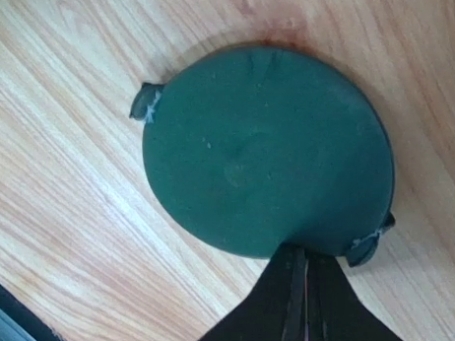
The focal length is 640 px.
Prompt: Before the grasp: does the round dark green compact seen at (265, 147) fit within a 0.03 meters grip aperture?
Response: No

